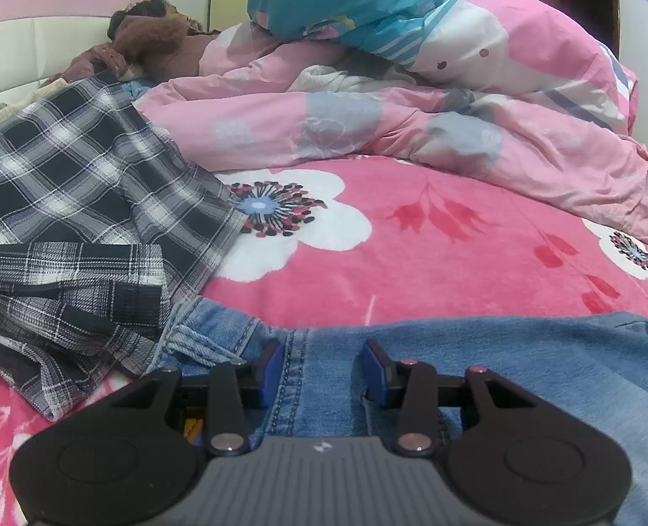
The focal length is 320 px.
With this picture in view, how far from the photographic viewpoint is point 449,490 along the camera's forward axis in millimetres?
43

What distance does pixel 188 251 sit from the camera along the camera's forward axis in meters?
0.20

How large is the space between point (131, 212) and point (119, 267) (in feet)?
0.20

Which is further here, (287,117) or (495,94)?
(495,94)

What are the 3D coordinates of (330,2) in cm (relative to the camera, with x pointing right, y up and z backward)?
(1.4, 51.0, -46.5)

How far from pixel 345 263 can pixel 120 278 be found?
167 mm

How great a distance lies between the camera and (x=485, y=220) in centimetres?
35.6

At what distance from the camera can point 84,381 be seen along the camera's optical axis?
12.4cm

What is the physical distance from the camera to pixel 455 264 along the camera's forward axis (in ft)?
0.88

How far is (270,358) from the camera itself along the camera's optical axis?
0.12 m

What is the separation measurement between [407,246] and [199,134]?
0.936 ft

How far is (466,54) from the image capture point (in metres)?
0.48

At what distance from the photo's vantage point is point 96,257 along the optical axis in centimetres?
14.2

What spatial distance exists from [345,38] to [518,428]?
700 mm

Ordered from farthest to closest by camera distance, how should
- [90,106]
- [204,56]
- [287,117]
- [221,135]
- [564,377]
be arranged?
[204,56], [287,117], [221,135], [90,106], [564,377]

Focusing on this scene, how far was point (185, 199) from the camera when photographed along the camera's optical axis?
250mm

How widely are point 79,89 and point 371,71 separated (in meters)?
0.60

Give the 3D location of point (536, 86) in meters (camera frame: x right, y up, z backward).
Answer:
(0.457, 0.387, -0.492)

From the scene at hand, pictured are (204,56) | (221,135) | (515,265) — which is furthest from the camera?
(204,56)

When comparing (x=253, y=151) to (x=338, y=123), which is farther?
(x=338, y=123)

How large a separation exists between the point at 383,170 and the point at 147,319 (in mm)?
400

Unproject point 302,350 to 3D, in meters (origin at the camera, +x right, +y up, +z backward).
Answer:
(-0.010, -0.039, -0.139)

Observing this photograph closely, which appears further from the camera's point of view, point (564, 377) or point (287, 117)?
point (287, 117)
